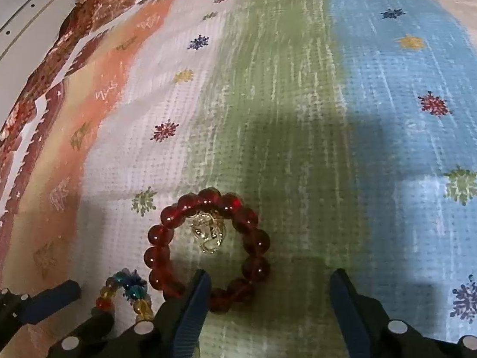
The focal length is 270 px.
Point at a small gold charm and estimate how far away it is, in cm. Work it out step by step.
Location: (208, 229)
Opposite edges: (202, 251), (212, 214)
Size in pixels = √((212 - 202)² + (251 - 214)²) = 38 px
Real size ≈ 2.1 cm
Distance = focal length · real size / size in pixels = 270 · 2.1 / 38 = 14.9 cm
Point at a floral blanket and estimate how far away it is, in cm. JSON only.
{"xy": [410, 102], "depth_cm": 13.7}
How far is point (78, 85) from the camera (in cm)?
28.8
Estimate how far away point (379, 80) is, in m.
0.149
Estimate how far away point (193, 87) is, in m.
0.193
